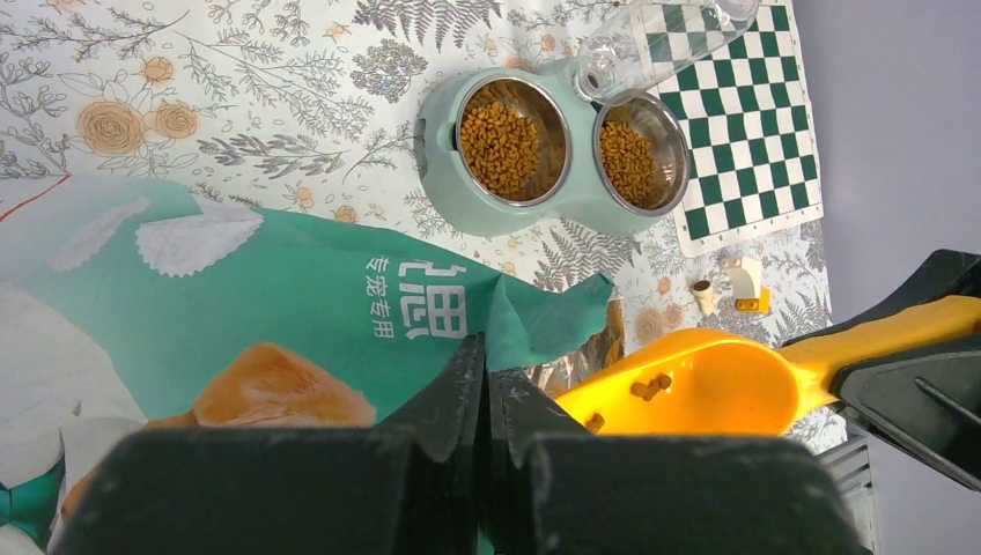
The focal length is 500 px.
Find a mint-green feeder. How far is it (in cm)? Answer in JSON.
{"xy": [577, 197], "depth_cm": 47.8}
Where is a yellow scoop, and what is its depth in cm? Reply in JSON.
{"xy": [706, 382], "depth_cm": 20.4}
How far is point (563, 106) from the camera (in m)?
0.48
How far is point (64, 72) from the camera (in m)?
0.35
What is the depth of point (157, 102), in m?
0.37
